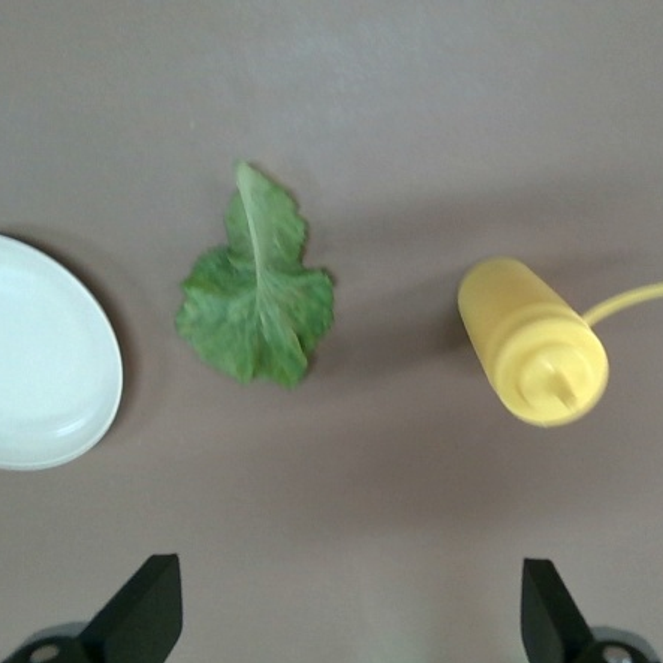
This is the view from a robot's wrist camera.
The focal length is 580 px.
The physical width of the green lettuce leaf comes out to 0.110 m.
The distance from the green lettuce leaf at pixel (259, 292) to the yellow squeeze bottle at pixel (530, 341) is 0.224 m.
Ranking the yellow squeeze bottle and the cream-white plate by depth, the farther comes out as the cream-white plate.
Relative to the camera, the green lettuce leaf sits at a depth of 0.441 m.
